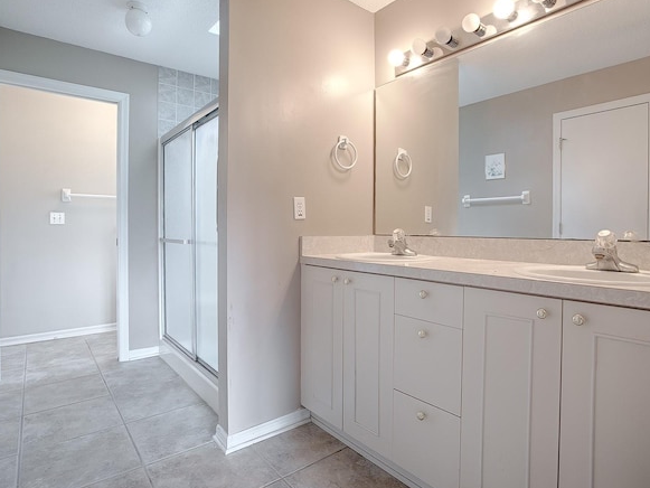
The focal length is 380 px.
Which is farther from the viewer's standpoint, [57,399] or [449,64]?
[57,399]

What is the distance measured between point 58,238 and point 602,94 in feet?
13.5

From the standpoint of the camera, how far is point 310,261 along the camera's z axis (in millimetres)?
1884

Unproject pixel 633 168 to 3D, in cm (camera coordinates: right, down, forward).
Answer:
(109, -27, 133)

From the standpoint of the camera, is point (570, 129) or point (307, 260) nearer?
point (570, 129)

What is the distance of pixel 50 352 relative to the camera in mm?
3144

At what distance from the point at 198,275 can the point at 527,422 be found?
2.03 meters

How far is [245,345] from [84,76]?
239 centimetres

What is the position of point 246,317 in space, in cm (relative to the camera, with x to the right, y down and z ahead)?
(-37, 34, 178)

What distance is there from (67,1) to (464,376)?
284 centimetres

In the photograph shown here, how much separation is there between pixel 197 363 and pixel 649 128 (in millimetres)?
2534

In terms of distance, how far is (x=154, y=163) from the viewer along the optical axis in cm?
303

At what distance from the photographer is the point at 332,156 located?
2.06 m

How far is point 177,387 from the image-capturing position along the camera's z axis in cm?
243

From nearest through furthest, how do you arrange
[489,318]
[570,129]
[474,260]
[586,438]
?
[586,438], [489,318], [570,129], [474,260]

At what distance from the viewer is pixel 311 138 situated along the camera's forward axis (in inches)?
77.6

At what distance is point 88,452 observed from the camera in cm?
171

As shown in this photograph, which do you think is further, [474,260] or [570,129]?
[474,260]

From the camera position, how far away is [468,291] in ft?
3.94

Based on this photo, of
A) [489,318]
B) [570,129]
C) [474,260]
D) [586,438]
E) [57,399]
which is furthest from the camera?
[57,399]

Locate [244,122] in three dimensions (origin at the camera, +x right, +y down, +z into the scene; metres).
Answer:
(-0.37, -0.55, 1.74)

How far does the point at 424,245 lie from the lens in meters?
2.04

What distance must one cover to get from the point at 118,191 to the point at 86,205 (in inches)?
39.9
